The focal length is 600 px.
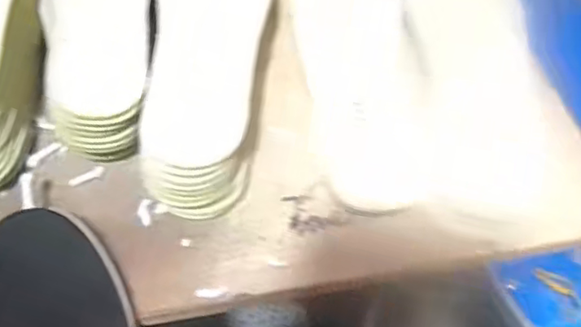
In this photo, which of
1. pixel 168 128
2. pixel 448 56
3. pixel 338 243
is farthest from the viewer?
pixel 448 56

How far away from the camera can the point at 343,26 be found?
46.8cm

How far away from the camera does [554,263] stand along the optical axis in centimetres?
45.4

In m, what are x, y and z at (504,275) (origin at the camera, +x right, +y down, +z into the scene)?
(0.150, 0.078, 0.446)

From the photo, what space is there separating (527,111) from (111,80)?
0.30m

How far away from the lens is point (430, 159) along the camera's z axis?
441 millimetres

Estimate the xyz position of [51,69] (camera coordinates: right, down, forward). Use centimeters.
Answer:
(-17.1, -6.7, 40.9)

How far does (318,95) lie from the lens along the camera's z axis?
440 millimetres

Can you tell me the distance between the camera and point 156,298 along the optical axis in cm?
39.7

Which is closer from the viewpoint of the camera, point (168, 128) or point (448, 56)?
point (168, 128)

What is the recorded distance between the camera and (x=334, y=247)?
42.4 centimetres

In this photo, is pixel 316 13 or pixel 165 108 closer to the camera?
pixel 165 108

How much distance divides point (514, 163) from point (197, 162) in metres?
0.22

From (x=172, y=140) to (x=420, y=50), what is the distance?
0.21 meters

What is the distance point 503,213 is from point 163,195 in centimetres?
23.1

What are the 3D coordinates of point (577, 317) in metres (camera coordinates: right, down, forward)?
(0.189, 0.101, 0.426)

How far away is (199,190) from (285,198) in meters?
0.07

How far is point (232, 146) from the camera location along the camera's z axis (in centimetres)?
38.1

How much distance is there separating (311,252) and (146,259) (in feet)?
0.37

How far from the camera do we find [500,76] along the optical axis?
0.46 m

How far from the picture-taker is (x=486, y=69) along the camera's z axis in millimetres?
463

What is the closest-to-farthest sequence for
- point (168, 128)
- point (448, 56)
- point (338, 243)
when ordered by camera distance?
point (168, 128) < point (338, 243) < point (448, 56)

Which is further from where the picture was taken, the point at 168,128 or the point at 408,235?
the point at 408,235
